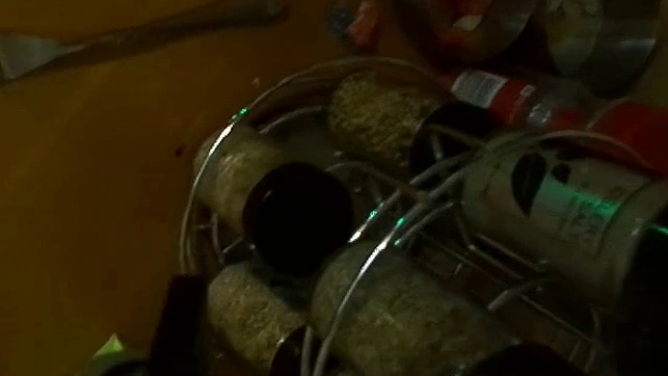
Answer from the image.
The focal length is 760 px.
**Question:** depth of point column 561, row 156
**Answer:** 10.0 inches.

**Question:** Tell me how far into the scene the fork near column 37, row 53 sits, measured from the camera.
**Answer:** 12.9 inches.

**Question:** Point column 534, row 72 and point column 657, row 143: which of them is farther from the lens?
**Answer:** Point column 534, row 72.

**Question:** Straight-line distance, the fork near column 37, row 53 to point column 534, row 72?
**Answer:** 10.2 inches.

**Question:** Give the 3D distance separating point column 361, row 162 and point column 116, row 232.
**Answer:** 5.1 inches.

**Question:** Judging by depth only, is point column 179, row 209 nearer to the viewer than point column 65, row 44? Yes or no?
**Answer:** No.

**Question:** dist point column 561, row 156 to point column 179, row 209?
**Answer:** 8.2 inches.

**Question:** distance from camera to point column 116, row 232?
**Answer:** 15.0 inches.

